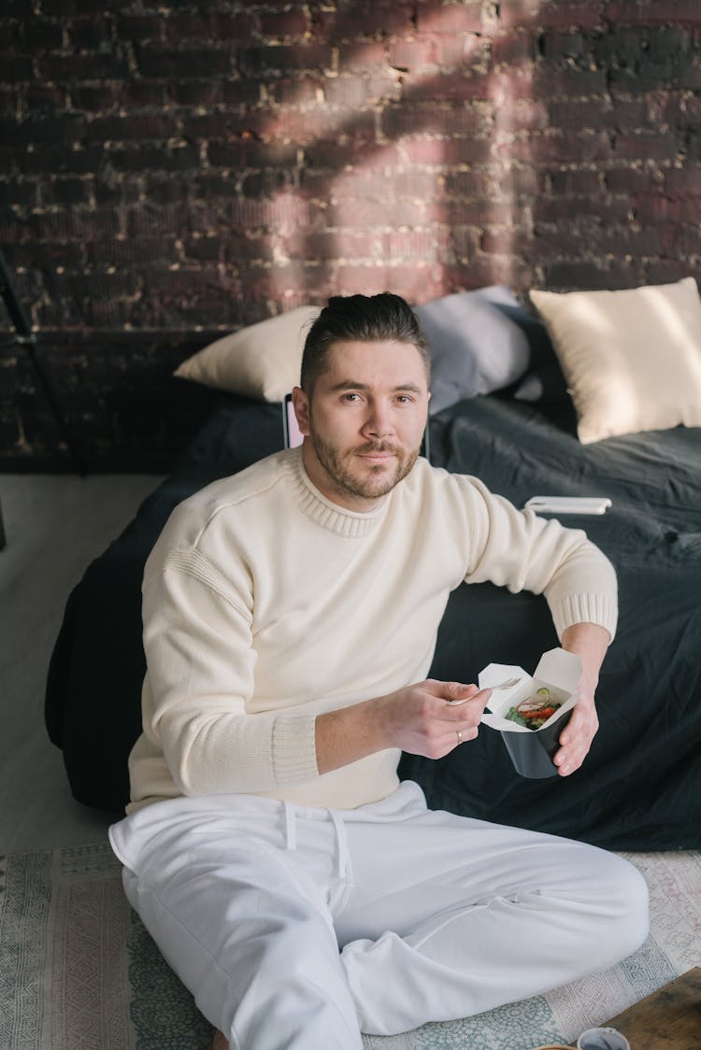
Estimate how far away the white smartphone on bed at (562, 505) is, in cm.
248.6
